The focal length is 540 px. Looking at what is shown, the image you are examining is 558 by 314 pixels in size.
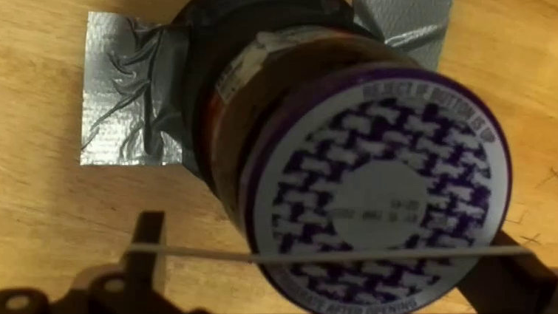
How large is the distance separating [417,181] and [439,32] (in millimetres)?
149

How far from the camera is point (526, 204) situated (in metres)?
0.308

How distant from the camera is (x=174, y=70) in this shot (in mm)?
241

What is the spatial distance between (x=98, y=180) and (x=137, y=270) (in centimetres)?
14.1

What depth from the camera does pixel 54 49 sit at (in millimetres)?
228

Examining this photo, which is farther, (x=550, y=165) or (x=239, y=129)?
(x=550, y=165)

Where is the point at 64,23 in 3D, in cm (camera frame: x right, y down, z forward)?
(-9.3, -5.8, 22.6)

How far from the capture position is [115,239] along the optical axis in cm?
26.2

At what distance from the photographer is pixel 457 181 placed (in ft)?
0.459

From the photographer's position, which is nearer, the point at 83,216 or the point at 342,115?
the point at 342,115

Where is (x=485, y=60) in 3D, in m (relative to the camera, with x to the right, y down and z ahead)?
(0.098, -0.046, 0.277)

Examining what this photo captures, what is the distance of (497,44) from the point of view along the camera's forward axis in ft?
0.903

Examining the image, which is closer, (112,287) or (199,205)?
(112,287)

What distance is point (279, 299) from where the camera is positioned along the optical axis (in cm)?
29.8

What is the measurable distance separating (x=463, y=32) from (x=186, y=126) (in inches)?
5.43

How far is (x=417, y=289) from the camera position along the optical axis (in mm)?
148

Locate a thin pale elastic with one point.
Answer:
[207, 254]

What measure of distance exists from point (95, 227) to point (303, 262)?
0.155 meters
